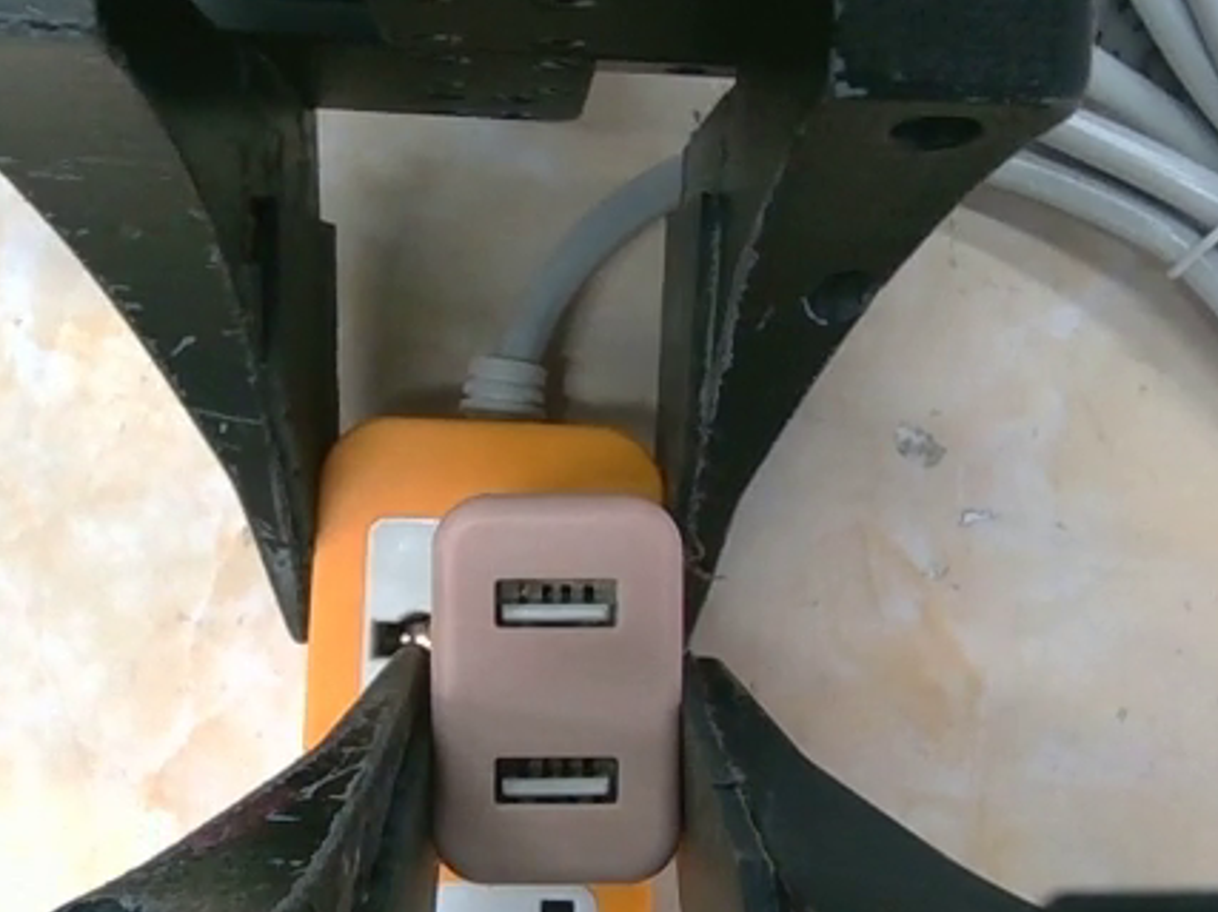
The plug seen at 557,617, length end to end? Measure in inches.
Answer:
1.5 in
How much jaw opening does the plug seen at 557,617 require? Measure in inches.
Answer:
1.0 in
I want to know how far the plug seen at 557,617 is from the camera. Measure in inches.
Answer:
4.9 in
